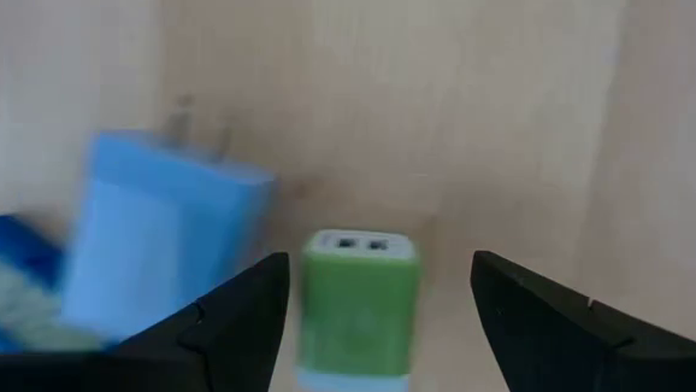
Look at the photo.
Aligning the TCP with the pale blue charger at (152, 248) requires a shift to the left.
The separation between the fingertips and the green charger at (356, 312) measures 17 mm.
